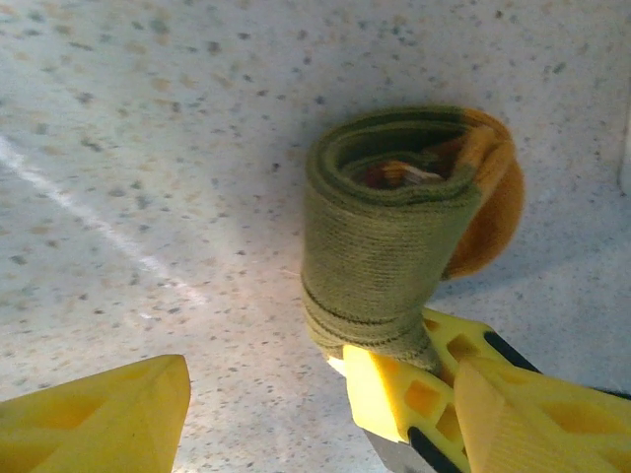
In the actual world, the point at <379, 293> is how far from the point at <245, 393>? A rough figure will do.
Approximately 11 cm.
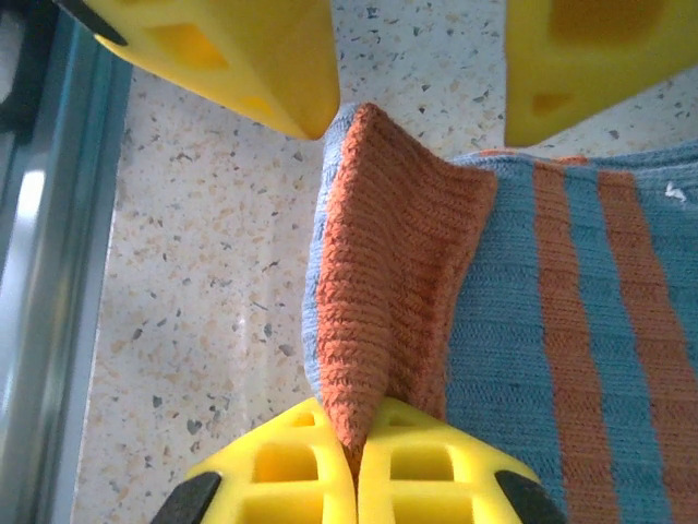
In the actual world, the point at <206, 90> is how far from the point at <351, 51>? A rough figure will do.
Approximately 8 cm.
